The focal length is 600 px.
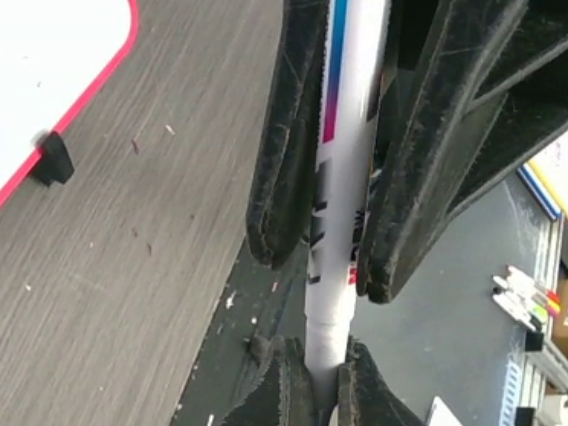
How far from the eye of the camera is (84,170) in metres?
0.409

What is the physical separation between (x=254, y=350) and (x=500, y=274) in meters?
0.464

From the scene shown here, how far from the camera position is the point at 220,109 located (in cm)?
50.3

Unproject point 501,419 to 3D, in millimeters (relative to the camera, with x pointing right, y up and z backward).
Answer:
(285, -269, -742)

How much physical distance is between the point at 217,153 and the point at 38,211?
0.507 feet

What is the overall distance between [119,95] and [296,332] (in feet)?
0.771

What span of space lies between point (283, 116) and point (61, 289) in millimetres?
313

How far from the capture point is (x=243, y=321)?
477 millimetres

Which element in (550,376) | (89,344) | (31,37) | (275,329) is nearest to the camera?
(31,37)

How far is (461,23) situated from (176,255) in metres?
0.368

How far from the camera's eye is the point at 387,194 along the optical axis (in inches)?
3.87

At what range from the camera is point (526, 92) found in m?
0.141

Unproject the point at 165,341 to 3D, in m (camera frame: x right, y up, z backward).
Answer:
(-0.083, -0.091, -0.424)

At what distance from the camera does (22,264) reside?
0.367m

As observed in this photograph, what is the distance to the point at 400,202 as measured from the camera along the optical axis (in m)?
0.098

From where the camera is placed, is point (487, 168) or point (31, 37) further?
point (31, 37)

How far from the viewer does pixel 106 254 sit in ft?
1.334

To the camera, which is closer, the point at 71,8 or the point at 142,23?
the point at 71,8

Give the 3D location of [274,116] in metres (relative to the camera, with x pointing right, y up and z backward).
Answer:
(-0.002, 0.017, -0.108)

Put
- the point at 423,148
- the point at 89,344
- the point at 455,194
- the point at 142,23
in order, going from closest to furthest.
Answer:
the point at 423,148 < the point at 455,194 < the point at 89,344 < the point at 142,23

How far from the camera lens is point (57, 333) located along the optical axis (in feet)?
1.223

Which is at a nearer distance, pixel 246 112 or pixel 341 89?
pixel 341 89
